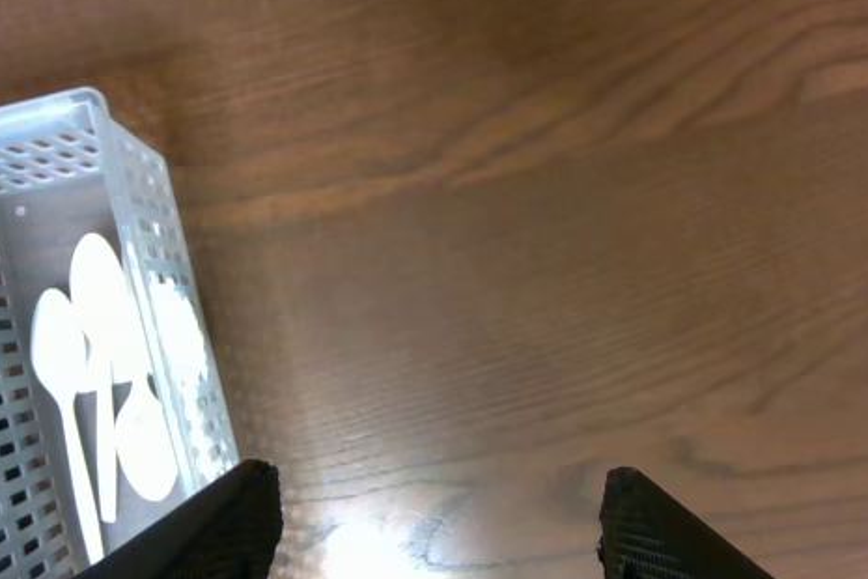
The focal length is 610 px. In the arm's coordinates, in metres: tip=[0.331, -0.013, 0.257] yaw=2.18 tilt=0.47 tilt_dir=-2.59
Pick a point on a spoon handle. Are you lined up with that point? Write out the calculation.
Spoon handle: pixel (79, 477)
Where the gripper would land: (426, 365)
Gap right in the picture ≈ -0.204 m
Gap up in the picture ≈ -0.065 m
Picture right, in the arm's axes = (cos(yaw), sin(yaw)) = (cos(2.18), sin(2.18)) = (-0.572, 0.820)
Picture up, in the arm's axes = (-sin(yaw), cos(yaw)) = (-0.820, -0.572)
Move = gap right · picture right + gap up · picture up = -0.204 · (-0.572, 0.820) + (-0.065) · (-0.820, -0.572) = (0.170, -0.130) m
Target = tip + move = (0.331, -0.013) + (0.170, -0.130) = (0.501, -0.143) m
Length of the move = √(0.170² + (-0.130)²) = 0.214 m
Lined up (within 0.02 m)? 0.214 ≥ 0.02, so no
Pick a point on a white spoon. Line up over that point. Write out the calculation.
White spoon: pixel (58, 346)
Where the gripper would land: (426, 365)
Gap right in the picture ≈ -0.214 m
Gap up in the picture ≈ 0.011 m
Picture right, in the arm's axes = (cos(yaw), sin(yaw)) = (cos(2.18), sin(2.18)) = (-0.572, 0.820)
Picture up, in the arm's axes = (-sin(yaw), cos(yaw)) = (-0.820, -0.572)
Move = gap right · picture right + gap up · picture up = -0.214 · (-0.572, 0.820) + 0.011 · (-0.820, -0.572) = (0.113, -0.182) m
Target = tip + move = (0.331, -0.013) + (0.113, -0.182) = (0.444, -0.195) m
Length of the move = √(0.113² + (-0.182)²) = 0.214 m
Lined up before the move (within 0.02 m)? 0.214 ≥ 0.02, so no
